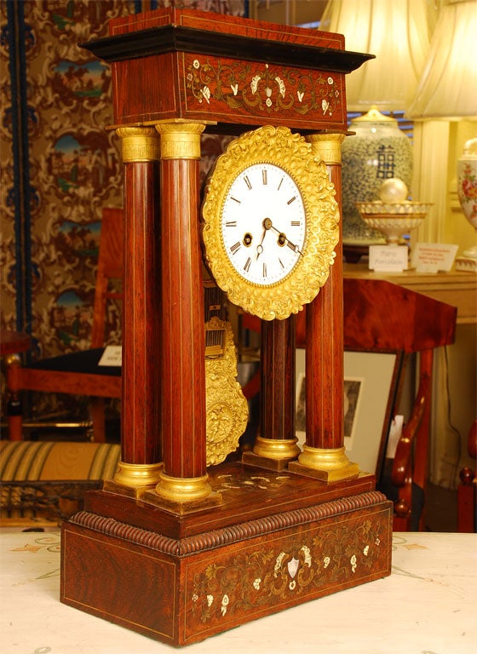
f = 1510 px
The fluted column @ (181, 317) is it farther from camera than the price tag card @ (433, 256)?
Answer: No
The spot at (414, 562) is it farther from camera than the spot at (351, 9)?
Answer: No
The stepped wooden base @ (222, 558) is it farther from camera than the spot at (364, 134)?
Answer: No
How far is it from the wooden clock case @ (163, 481) over to the stepped wooden base @ (222, 558)? [m]
Answer: 0.08 metres
